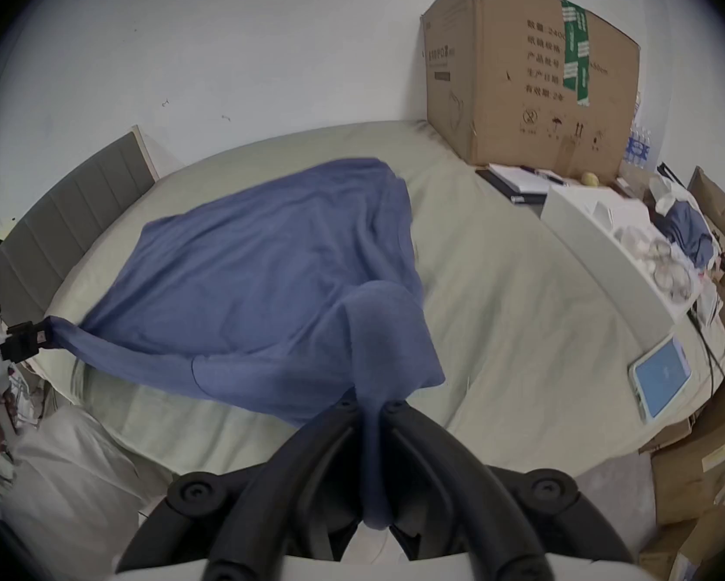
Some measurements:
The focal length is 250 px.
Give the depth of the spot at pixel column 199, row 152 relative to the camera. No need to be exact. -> 99 cm.
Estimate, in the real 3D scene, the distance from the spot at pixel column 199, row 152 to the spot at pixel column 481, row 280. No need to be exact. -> 143 cm.
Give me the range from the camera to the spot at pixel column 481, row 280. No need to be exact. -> 27 cm.
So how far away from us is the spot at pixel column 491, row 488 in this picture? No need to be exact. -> 4 cm.
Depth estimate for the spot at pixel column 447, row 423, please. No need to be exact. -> 18 cm.
